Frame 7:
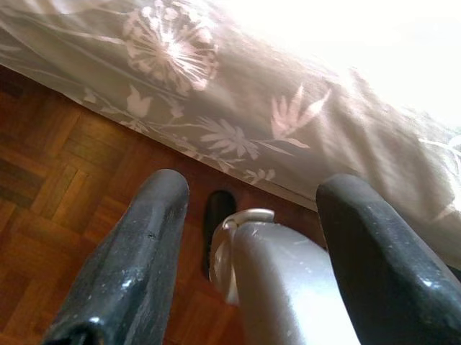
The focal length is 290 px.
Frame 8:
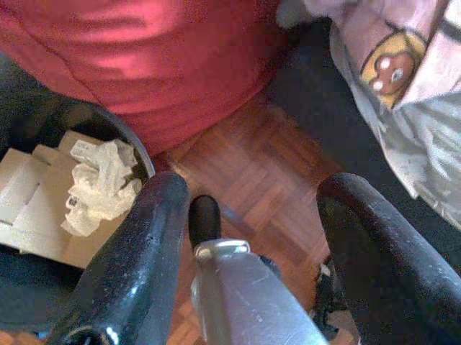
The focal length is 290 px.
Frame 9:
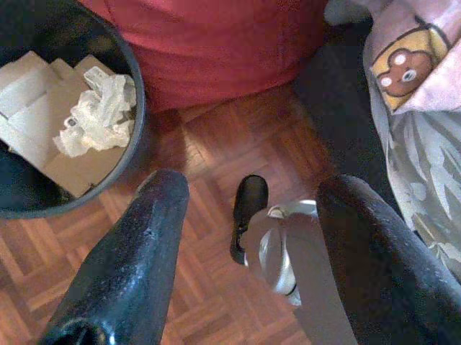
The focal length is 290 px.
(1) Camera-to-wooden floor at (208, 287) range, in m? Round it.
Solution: 0.65 m
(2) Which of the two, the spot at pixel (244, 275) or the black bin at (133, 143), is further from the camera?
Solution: The spot at pixel (244, 275)
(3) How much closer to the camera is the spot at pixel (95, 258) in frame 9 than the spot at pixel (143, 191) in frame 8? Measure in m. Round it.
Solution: 0.03 m
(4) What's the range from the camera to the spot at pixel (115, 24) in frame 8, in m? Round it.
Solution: 0.27 m
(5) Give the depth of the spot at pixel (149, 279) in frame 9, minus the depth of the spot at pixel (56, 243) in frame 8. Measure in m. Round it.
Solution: -0.41 m
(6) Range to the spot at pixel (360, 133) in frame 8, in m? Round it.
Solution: 0.50 m
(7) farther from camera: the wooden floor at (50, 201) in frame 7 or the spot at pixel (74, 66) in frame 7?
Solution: The wooden floor at (50, 201) in frame 7
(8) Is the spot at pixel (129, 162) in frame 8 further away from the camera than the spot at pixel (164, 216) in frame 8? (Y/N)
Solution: Y
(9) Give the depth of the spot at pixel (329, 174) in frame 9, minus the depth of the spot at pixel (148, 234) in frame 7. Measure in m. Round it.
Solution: 0.60 m
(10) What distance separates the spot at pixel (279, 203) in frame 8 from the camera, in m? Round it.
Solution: 0.68 m
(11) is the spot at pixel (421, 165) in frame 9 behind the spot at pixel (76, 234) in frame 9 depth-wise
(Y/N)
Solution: N
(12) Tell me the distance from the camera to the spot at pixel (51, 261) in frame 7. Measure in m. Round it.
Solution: 0.65 m
